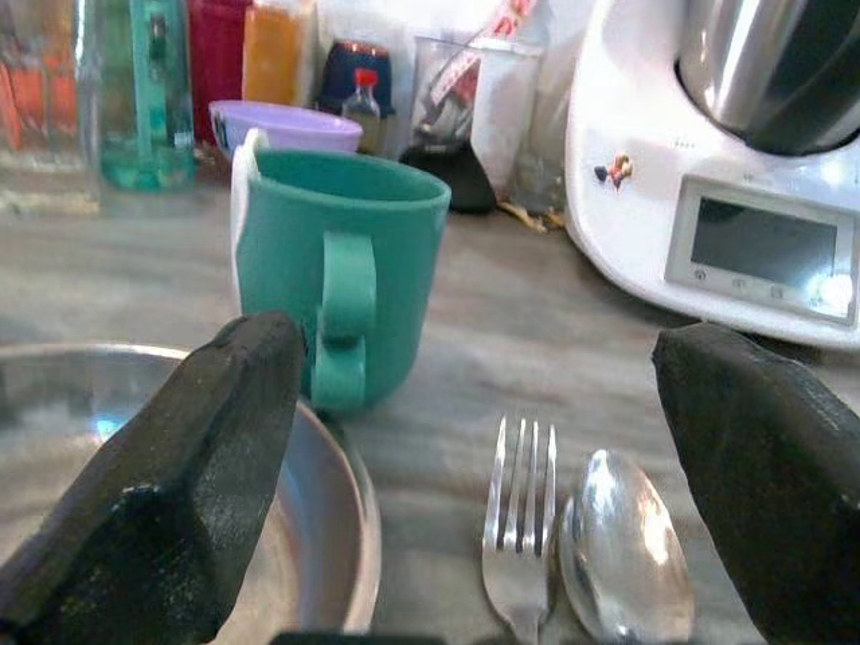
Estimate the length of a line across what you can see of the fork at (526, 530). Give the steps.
True size ≈ 2.2 cm
Endpoints: (484, 528), (550, 532)
Size in the image = √((550 - 484)² + (532 - 528)²) = 66 px
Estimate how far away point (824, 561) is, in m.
0.061
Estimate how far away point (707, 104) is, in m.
0.403
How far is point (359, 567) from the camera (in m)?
0.134
